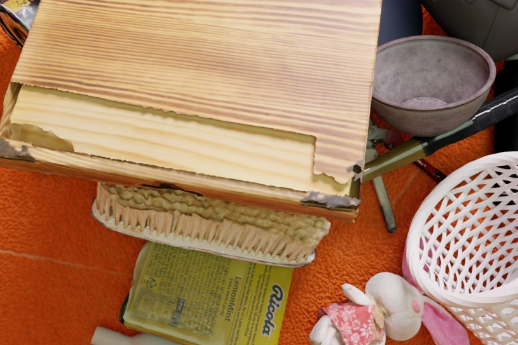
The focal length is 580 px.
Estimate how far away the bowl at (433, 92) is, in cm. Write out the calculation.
Opposite edges: (372, 83), (493, 83)
True size: about 13.6 cm
Apparent size = 493 - 372 = 121 px
Depth = focal length * true size / apparent size = 580 * 13.6 / 121 = 65.2 cm
